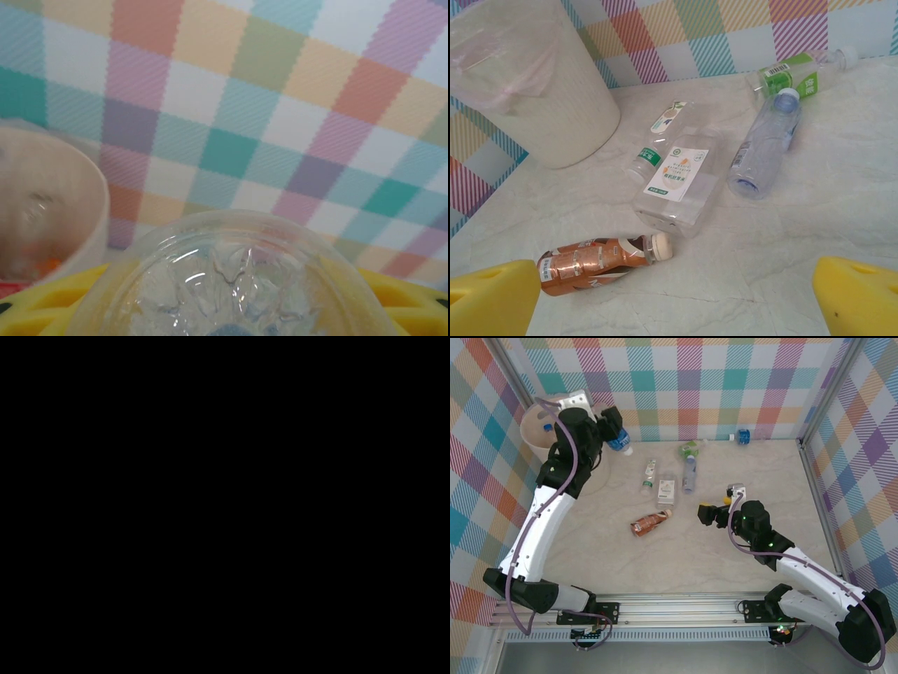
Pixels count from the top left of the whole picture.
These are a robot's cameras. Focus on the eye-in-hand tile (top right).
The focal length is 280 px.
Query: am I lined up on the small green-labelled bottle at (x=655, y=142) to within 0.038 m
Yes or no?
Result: no
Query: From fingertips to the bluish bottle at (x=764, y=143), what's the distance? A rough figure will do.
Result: Looks like 0.28 m.
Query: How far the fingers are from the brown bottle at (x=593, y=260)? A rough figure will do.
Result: 0.26 m.
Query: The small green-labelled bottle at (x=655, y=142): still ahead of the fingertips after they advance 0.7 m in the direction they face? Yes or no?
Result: no
